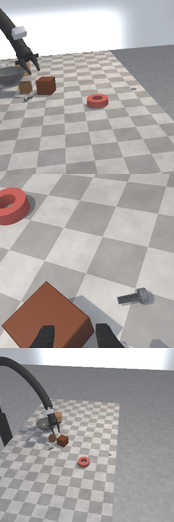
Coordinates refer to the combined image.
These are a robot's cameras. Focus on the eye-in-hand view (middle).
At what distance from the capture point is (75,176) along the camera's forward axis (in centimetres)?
32.9

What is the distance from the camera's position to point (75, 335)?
14.4 centimetres

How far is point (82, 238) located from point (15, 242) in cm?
9.5

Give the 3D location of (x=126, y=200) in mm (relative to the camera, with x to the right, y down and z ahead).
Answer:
(57, -89, 282)

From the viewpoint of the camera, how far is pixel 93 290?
0.697 feet

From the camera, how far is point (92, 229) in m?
0.260

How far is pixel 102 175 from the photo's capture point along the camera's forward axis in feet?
1.053

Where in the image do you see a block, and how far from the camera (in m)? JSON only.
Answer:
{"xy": [49, 313], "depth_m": 0.151}

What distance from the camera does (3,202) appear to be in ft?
0.993

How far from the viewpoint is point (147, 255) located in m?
0.229

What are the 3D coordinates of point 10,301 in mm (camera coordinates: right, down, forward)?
(-88, 46, 217)

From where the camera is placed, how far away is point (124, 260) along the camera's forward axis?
22.8 cm

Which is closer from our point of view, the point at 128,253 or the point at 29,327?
the point at 29,327

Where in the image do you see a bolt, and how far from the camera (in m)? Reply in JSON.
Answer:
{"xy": [135, 296], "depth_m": 0.192}

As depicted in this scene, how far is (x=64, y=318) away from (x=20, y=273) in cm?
11.3

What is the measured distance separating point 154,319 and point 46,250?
0.150 meters

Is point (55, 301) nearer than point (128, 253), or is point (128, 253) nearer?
point (55, 301)

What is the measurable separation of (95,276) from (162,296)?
0.073m
